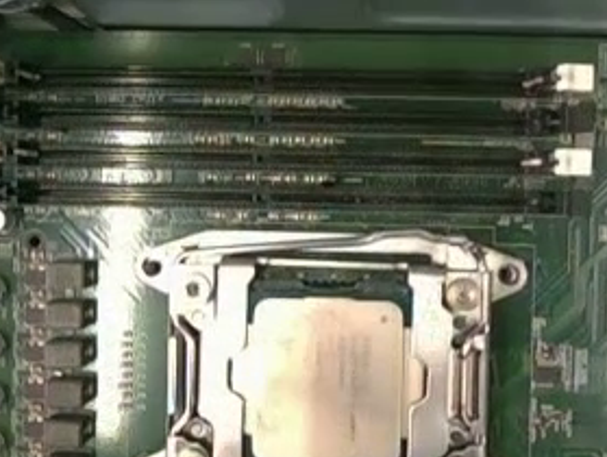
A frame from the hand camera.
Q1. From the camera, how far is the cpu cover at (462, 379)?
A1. 8.7 inches.

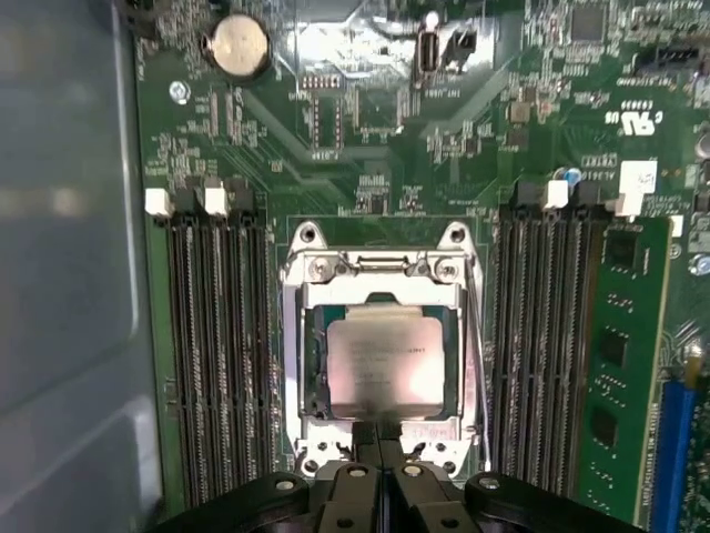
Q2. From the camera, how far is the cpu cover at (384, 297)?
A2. 6.4 inches.

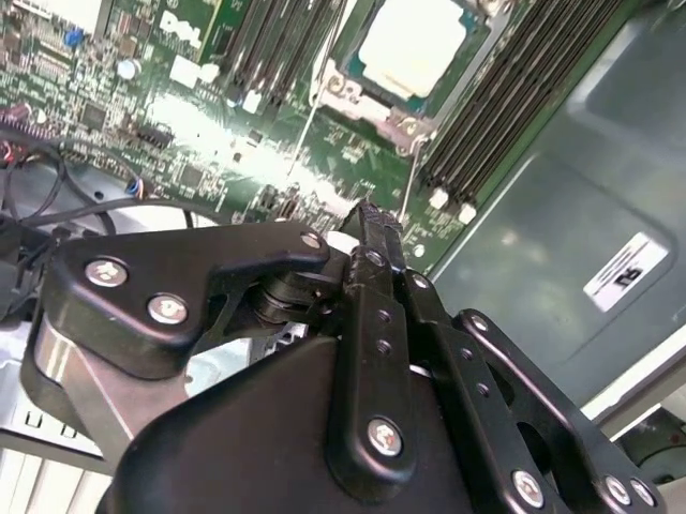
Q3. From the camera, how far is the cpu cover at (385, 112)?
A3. 8.9 inches.

